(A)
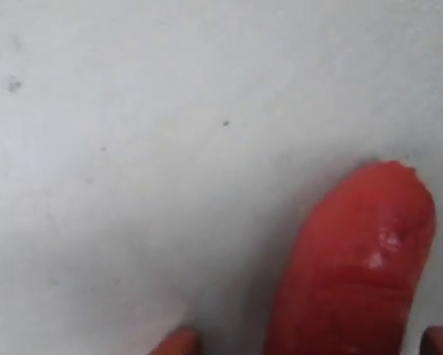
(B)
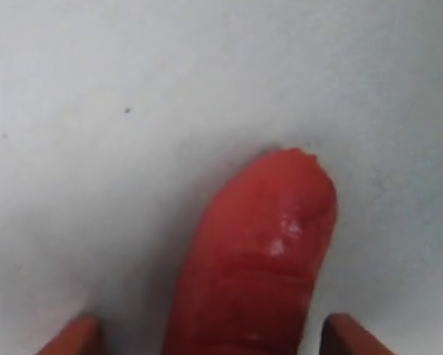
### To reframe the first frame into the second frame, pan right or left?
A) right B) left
A

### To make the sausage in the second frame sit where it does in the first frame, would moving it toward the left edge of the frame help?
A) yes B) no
B

